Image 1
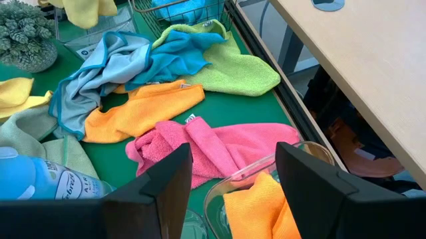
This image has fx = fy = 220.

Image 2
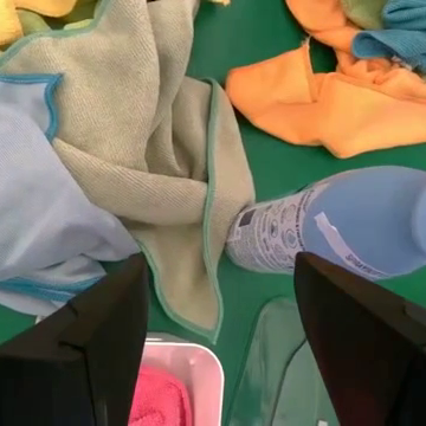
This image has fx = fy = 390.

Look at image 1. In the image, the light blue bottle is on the left.
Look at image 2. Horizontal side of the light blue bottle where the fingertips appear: left
